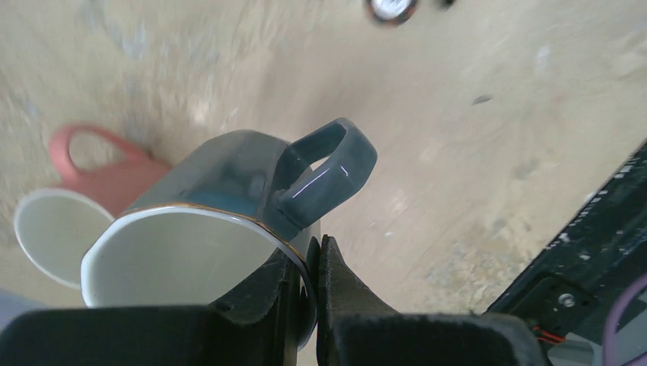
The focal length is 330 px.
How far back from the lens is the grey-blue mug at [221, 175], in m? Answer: 0.114 meters.
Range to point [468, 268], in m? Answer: 0.335 meters.
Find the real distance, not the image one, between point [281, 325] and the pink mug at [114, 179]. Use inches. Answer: 9.1 inches.
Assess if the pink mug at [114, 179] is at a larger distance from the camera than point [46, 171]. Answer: No.
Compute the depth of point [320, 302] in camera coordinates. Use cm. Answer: 7.4 centimeters.
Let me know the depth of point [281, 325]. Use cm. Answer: 6.9 centimeters.
